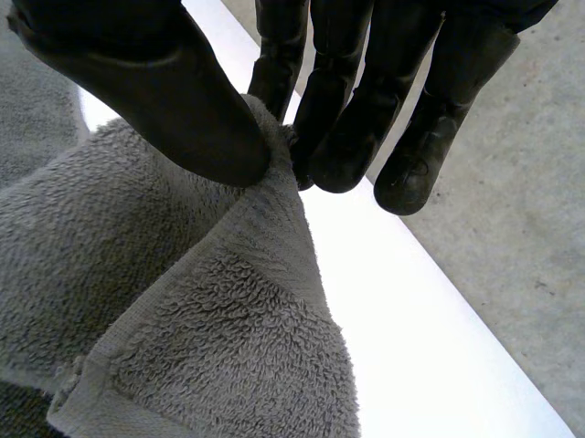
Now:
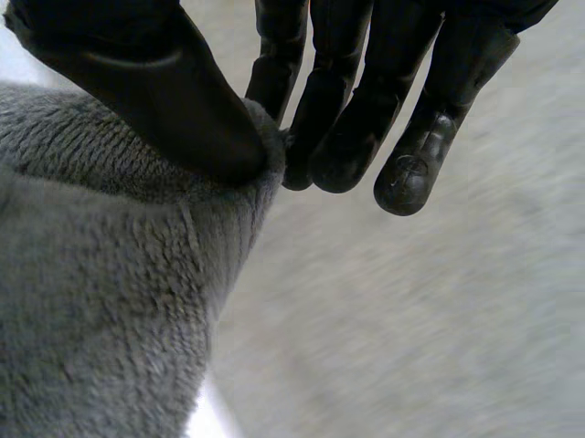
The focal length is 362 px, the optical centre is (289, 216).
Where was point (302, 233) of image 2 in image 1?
[528, 77]
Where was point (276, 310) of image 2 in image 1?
[502, 169]
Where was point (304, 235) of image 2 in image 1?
[532, 79]
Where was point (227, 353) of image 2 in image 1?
[448, 220]
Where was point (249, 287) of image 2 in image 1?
[466, 151]
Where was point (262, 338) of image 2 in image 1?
[488, 199]
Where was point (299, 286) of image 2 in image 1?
[529, 138]
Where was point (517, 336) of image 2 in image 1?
out of view
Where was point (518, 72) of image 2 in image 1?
out of view
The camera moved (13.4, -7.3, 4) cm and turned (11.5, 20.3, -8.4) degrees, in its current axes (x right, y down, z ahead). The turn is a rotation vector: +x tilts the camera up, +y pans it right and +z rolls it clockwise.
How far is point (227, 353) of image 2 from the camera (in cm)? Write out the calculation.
Match in image 1: (448, 220)
Lens distortion: small
With the camera's turn undone = (448, 220) rotated by (-11.5, -20.3, 8.4) degrees = (306, 304)
Disparity in x = 306 - 227 = 79 px
Pixels from centre = 306 - 289 = 17 px
Depth = (focal length × move right - pixels from centre × move ahead) / disparity = (362 × 13.4 - 17 × 4) / 79 = (4850.8 - 68) / 79 = 4782.8 / 79 = 60.5 cm
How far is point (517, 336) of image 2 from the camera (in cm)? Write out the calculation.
Match in image 1: out of view, so can't triangulate
Depth by eye ≈ 48.9 cm
